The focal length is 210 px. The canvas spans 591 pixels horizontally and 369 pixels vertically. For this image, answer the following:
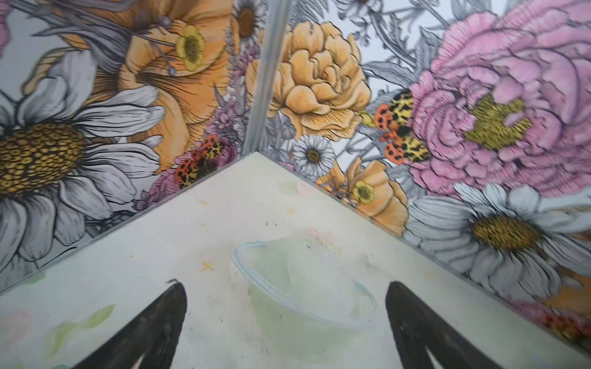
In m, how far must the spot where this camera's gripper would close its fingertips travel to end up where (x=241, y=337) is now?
0.25

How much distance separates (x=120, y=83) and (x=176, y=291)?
0.33m

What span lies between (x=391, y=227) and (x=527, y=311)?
0.33 metres

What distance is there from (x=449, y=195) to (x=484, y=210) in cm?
6.8

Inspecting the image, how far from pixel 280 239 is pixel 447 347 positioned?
1.223 feet

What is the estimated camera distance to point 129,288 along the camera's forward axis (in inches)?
11.32

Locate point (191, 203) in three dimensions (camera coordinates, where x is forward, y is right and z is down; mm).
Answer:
(425, -198, 50)

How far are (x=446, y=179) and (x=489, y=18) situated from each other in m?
0.28

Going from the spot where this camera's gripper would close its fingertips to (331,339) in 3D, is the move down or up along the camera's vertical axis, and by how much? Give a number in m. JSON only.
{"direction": "down", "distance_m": 0.177}

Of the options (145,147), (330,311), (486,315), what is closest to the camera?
(330,311)

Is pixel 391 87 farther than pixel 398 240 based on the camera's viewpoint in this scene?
No

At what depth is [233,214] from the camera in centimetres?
43.6

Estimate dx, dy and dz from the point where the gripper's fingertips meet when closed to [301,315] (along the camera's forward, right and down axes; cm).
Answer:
(23.1, 2.2, 15.3)

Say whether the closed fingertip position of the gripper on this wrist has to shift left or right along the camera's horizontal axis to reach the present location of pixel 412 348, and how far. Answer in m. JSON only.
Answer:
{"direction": "right", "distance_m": 0.049}

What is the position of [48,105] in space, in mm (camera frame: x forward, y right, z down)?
(239, -278, -78)

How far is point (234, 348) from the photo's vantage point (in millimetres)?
272

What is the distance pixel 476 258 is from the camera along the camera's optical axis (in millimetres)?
489

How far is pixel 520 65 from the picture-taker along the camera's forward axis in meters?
0.34

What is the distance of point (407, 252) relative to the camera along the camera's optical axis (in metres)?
0.50

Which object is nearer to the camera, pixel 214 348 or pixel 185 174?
pixel 214 348

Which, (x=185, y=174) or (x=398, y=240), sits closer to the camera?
(x=185, y=174)

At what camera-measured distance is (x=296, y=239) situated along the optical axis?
0.43m

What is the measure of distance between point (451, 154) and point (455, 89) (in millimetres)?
121

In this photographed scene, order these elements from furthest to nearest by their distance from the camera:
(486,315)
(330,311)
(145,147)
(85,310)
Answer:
(486,315) > (145,147) > (330,311) > (85,310)

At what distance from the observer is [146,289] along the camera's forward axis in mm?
292

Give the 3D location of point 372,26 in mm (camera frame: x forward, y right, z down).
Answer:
(423, 172, -288)

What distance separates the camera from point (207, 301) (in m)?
0.30
